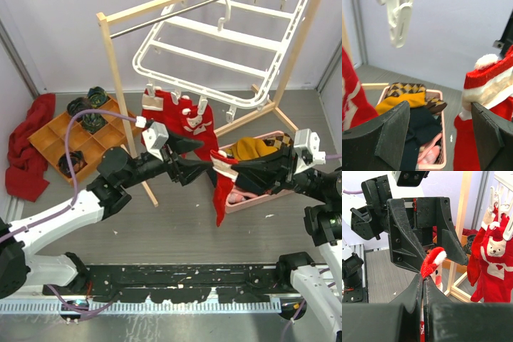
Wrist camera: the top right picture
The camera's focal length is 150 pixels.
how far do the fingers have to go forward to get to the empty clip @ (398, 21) 7.1 cm
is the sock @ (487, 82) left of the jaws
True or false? false
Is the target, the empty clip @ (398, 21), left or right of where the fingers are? left
